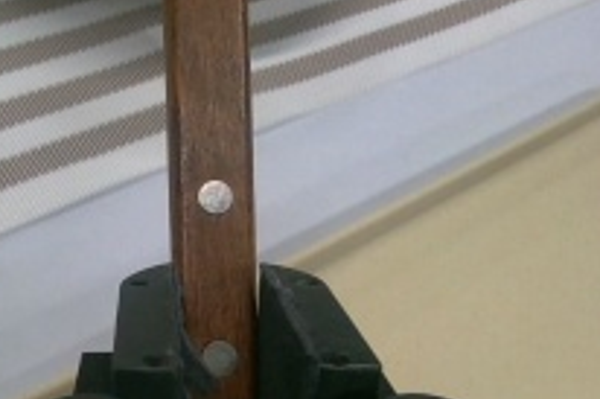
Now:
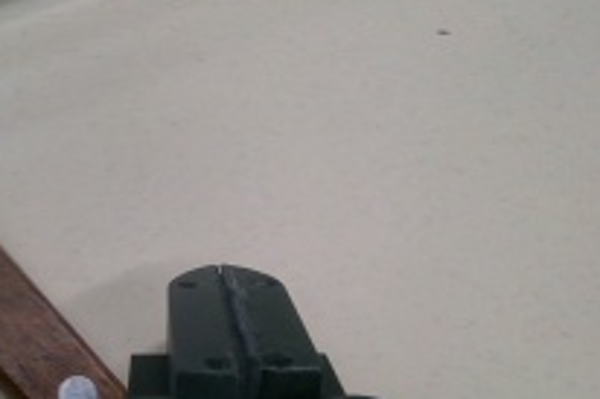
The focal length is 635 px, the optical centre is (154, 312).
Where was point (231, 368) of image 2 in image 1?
on the gripper
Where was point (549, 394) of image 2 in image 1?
out of view
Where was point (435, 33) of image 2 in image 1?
out of view
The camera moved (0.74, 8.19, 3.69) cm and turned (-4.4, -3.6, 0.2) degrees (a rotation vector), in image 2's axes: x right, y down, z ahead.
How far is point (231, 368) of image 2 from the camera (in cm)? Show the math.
Match in image 1: it moves with the camera, so can't triangulate
Estimated depth: about 7.8 cm
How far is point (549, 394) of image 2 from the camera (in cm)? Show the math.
Match in image 1: out of view, so can't triangulate
Estimated depth: about 12.3 cm
